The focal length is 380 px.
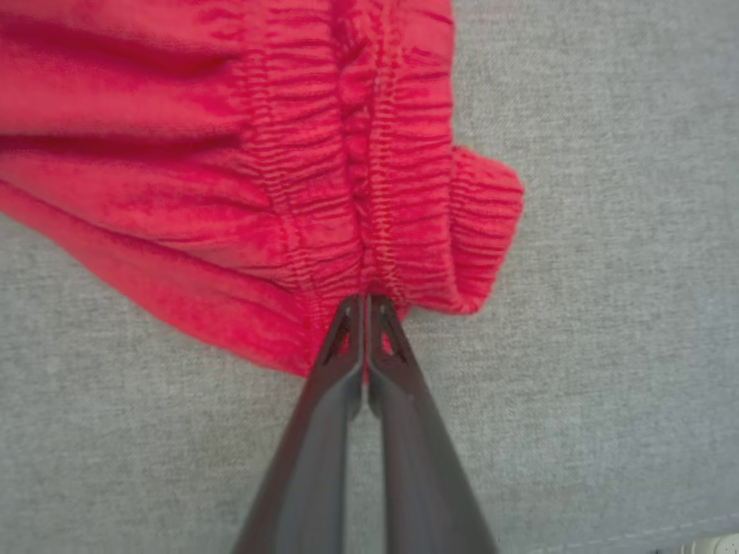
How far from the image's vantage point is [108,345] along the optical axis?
9.6 centimetres

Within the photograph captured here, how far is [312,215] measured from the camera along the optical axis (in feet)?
0.302

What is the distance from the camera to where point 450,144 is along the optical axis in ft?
0.284

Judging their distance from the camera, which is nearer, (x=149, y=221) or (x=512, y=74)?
(x=149, y=221)

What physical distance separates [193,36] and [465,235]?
0.251ft

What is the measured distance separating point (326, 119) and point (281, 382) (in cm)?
6.8

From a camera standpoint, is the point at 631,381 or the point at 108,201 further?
the point at 631,381

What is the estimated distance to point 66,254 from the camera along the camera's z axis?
0.095 metres

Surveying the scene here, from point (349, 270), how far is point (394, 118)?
37 millimetres

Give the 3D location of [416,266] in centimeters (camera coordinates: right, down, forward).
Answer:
(1.2, -0.2, 9.4)

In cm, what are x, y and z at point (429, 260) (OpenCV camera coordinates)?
(1.5, -0.4, 9.3)

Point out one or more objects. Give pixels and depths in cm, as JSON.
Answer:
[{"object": "gathered waistband", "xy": [389, 193], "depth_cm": 8.8}]

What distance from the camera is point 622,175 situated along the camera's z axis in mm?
116

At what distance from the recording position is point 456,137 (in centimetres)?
11.0

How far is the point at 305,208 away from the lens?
9.1 cm

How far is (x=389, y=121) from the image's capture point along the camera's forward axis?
84 mm

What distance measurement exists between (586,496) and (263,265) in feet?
0.376
